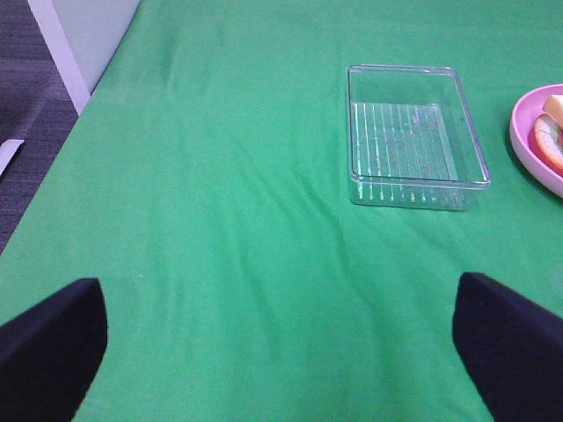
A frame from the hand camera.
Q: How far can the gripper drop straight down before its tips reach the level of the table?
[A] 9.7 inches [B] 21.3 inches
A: A
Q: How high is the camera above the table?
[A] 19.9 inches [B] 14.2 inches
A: B
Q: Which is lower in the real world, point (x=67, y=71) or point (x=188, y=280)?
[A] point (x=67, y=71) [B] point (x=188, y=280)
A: B
